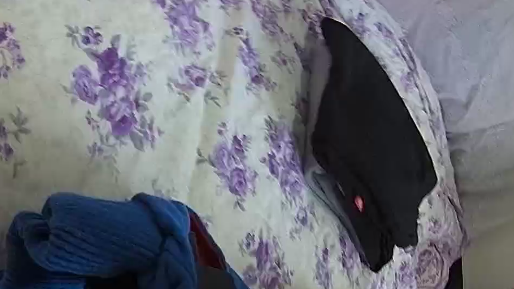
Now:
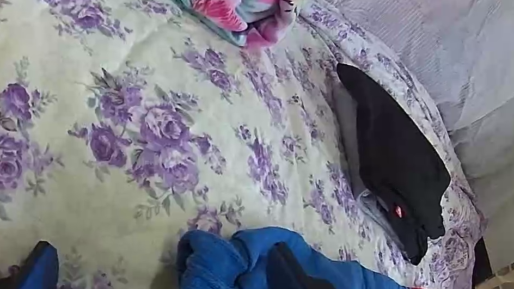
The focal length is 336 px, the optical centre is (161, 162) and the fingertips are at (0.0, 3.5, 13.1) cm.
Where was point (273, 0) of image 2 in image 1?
out of view
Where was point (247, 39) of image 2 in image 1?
out of view
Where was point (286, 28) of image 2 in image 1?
out of view
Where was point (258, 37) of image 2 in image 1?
out of view
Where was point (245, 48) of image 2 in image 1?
out of view
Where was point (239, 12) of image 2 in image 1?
out of view
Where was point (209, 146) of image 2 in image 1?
[4, 40]
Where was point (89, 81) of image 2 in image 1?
out of view
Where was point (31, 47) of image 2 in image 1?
out of view
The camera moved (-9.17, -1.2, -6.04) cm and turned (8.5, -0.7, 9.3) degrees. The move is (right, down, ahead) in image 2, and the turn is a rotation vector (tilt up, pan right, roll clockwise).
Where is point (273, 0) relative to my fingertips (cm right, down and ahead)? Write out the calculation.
Same point in image 1: out of view, so can't triangulate
Estimated depth ≈ 24.9 cm
Right of the camera ≈ 9.5 cm
Down from the camera ≈ -13.7 cm
Offset = (right, down, depth) - fingertips = (9.5, -13.7, 24.9) - (0.0, 3.5, 13.1) = (9.5, -17.2, 11.8) cm
Between the fingers? no
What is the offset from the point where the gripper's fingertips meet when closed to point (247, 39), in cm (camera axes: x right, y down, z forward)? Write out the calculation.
Same point in image 1: out of view, so can't triangulate
Estimated depth ≈ 28.4 cm
Right of the camera ≈ 7.9 cm
Down from the camera ≈ -11.2 cm
Offset = (right, down, depth) - fingertips = (7.9, -11.2, 28.4) - (0.0, 3.5, 13.1) = (7.9, -14.7, 15.3) cm
Between the fingers? no
